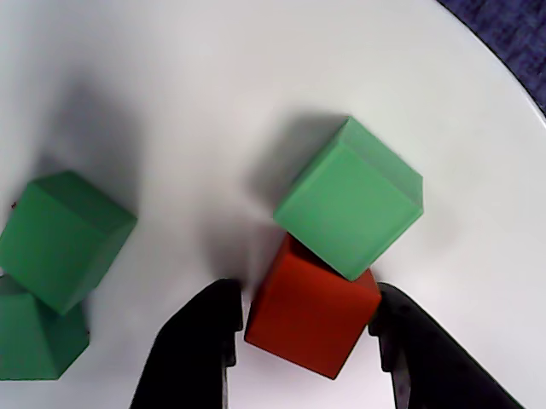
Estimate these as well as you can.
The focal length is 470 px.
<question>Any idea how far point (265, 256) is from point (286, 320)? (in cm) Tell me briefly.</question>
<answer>As the crow flies, point (265, 256) to point (286, 320) is 1.7 centimeters.</answer>
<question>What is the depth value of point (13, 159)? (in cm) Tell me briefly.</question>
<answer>Along the camera's viewing axis, point (13, 159) is 9.3 centimeters out.</answer>
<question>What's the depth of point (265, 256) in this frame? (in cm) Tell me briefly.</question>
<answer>The depth of point (265, 256) is 10.3 centimeters.</answer>
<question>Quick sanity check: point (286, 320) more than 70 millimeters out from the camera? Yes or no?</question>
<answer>Yes</answer>
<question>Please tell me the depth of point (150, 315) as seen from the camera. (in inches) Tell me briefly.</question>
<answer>Point (150, 315) sits 4.1 inches from the camera.</answer>
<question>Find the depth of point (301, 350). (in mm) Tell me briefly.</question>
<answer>The camera sees point (301, 350) at a depth of 93 millimeters.</answer>
